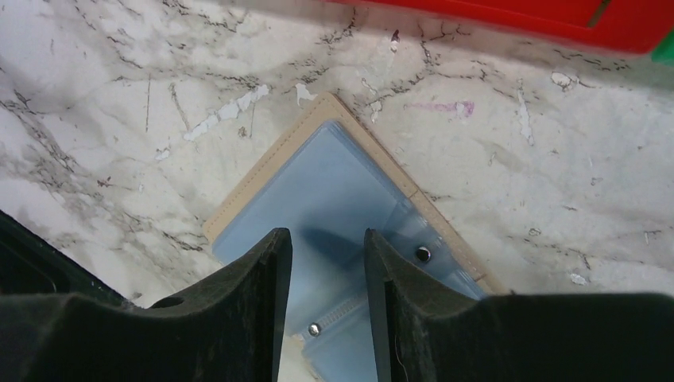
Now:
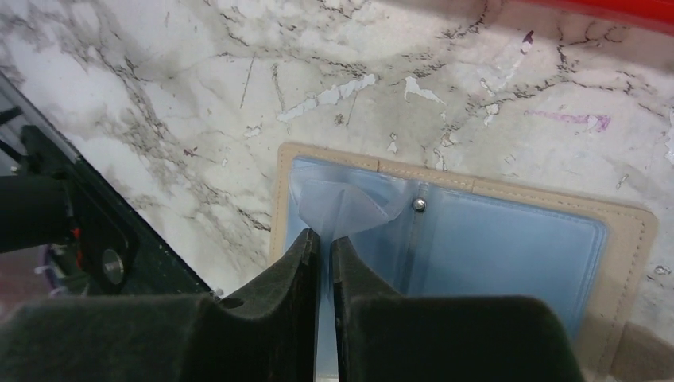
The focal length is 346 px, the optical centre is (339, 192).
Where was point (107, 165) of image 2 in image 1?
[18, 207]
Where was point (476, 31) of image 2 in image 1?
[350, 34]
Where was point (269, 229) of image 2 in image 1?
[196, 248]
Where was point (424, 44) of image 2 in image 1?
[307, 51]
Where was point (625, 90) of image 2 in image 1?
[480, 77]
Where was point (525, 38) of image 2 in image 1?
[393, 37]
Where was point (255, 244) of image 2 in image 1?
[186, 265]
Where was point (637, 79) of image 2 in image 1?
[488, 67]
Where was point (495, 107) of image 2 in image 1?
[378, 104]
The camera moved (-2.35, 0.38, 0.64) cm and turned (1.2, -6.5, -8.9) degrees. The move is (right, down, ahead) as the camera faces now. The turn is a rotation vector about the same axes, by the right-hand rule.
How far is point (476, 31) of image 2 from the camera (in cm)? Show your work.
Same point in image 1: (350, 34)
Lens distortion: small
Without the rotation = (350, 34) rotated by (-1.2, 6.5, 8.9) degrees = (413, 47)
Parallax in x = 413 − 476 = -63 px
Pixels from centre = 413 − 339 = 74 px
Depth = (focal length × move right − pixels from centre × move ahead) / parallax = (346 × (-2.35) − 74 × 0.64) / (-63) = (-813.1 − 47.36) / (-63) = -860.46 / (-63) = 13.7 cm
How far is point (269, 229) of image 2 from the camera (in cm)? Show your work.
Same point in image 1: (196, 248)
Lens distortion: small
Without the rotation = (196, 248) rotated by (-1.2, 6.5, 8.9) degrees = (232, 234)
Parallax in x = 232 − 269 = -37 px
Pixels from centre = 232 − 339 = -107 px
Depth = (focal length × move right − pixels from centre × move ahead) / parallax = (346 × (-2.35) − (-107) × 0.64) / (-37) = (-813.1 − (-68.48)) / (-37) = -744.62 / (-37) = 20.1 cm
